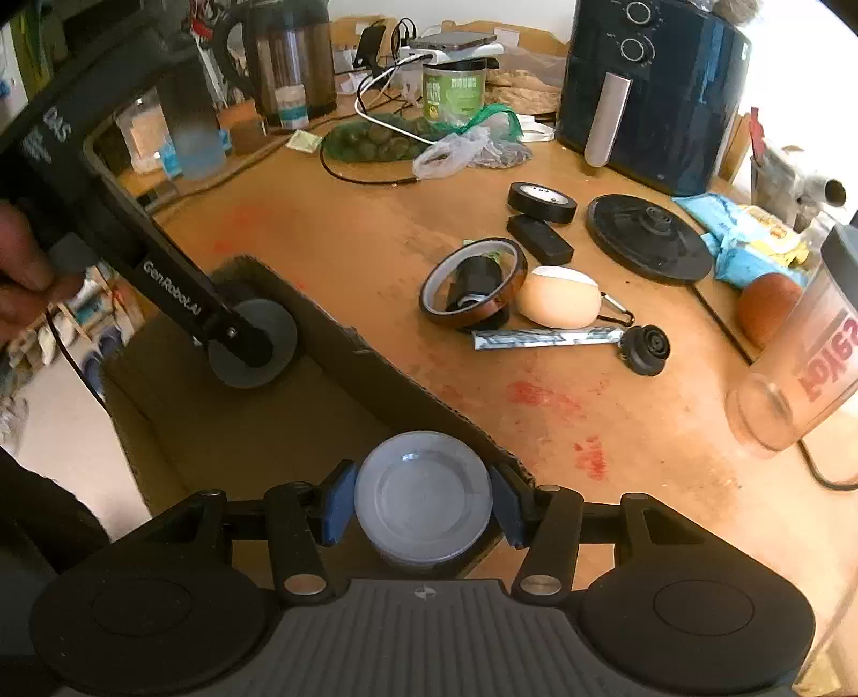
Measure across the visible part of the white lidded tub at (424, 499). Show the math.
Real span ≈ 4.4 cm
Edge pixels: (365, 533), (482, 462)
Span in the image = sqrt((482 - 365)^2 + (533 - 462)^2) = 137 px
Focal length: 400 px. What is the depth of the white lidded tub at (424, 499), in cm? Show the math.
Distance from the camera = focal length * real span / span in the image = 400 * 4.4 / 137 = 12.8 cm
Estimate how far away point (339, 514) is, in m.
0.101
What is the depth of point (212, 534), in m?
0.066
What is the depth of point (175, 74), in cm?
34.4
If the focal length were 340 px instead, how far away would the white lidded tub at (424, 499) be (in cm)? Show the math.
Distance from the camera = focal length * real span / span in the image = 340 * 4.4 / 137 = 10.9 cm
